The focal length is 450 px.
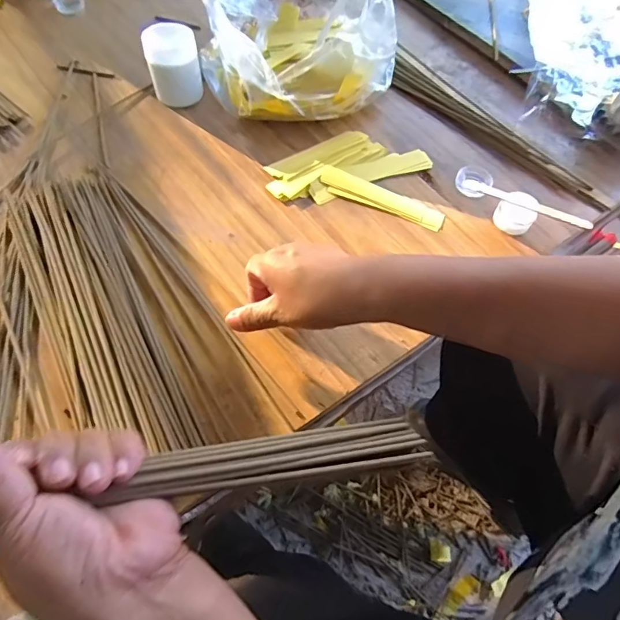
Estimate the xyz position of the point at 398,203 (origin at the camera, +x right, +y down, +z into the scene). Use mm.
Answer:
(90, -109, 460)

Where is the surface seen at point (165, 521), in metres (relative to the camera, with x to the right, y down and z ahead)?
(-0.070, 0.102, 0.218)

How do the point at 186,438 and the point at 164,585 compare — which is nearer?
the point at 164,585

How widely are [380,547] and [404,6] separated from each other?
794 millimetres

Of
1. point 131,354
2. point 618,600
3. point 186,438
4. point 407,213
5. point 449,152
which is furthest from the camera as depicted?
point 449,152

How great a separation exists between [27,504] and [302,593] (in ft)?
0.628

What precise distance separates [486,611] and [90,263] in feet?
2.303

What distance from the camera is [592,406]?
14.71 inches

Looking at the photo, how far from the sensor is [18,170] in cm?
45.8

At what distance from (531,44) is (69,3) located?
0.606 metres

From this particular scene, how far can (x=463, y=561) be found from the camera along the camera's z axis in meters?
0.684

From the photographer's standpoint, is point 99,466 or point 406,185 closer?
point 99,466

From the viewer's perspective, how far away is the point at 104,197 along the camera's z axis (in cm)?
44.3

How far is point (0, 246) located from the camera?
403mm

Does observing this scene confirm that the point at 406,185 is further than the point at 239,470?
Yes

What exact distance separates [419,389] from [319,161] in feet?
1.596

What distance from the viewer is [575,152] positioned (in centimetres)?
50.9

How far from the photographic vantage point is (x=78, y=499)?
20.7 centimetres

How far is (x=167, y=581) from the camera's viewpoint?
206 mm

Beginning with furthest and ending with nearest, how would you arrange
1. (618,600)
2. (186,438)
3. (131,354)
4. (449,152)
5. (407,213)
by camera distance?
1. (449,152)
2. (407,213)
3. (131,354)
4. (186,438)
5. (618,600)

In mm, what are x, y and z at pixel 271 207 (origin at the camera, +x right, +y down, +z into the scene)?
(-39, -103, 454)

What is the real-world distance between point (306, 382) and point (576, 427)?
0.232m

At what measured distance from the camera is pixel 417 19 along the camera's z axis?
24.89 inches
